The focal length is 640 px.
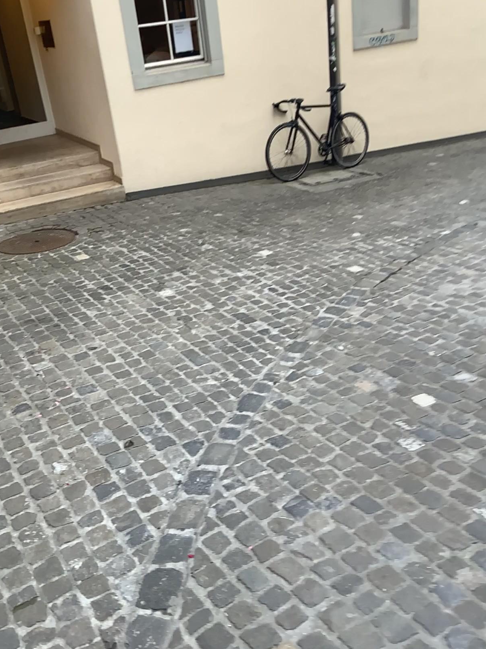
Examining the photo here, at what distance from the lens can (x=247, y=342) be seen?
12.1ft

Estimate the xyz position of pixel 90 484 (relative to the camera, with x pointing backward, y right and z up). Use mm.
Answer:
(-2563, -603, -629)

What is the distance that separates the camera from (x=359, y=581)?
6.51 ft

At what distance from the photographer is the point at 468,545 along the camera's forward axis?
82.4 inches

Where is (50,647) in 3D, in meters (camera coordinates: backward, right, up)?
(-1.88, -0.55, -0.92)

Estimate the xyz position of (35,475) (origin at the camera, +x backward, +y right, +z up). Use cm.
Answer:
(-264, -84, -61)

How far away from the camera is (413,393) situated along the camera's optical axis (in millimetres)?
3040

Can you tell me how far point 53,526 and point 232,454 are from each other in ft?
2.46

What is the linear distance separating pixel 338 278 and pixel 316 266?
0.98ft

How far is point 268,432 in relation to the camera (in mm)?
2824

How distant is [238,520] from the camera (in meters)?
2.30

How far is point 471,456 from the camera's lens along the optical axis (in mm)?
2534

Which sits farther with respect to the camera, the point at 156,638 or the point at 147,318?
the point at 147,318

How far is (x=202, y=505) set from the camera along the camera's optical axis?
2399mm

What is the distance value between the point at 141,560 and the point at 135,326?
1.95m

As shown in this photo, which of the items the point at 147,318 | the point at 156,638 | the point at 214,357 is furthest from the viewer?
the point at 147,318

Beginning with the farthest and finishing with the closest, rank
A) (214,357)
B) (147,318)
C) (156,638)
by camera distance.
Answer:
(147,318), (214,357), (156,638)

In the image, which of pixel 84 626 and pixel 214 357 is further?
pixel 214 357

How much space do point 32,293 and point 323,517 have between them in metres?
3.04

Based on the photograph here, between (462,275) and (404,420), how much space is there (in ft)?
6.51

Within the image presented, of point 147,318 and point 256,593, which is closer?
point 256,593

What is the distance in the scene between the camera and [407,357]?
11.1 feet

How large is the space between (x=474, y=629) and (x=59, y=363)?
247 centimetres
